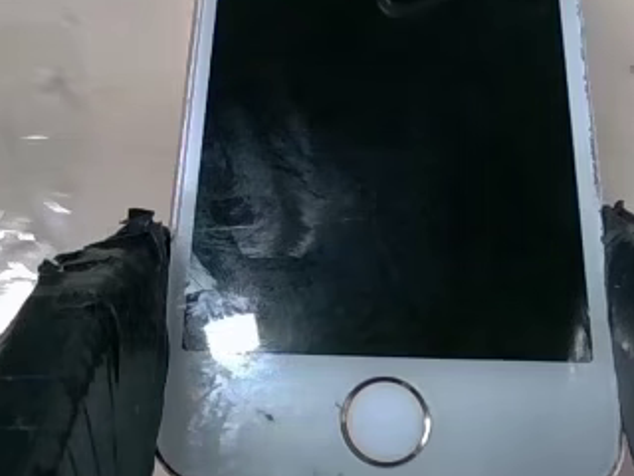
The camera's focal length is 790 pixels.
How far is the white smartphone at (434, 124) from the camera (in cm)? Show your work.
Actual span ≈ 5.5 cm
Opposite edges: (182, 119), (590, 128)
Apparent span = √((590 - 182)² + (128 - 119)²) = 408 px
Distance = focal length × actual span / apparent span = 790 × 5.5 / 408 = 10.6 cm
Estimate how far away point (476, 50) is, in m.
0.108
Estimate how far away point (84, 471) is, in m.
0.064
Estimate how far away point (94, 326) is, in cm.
7.2
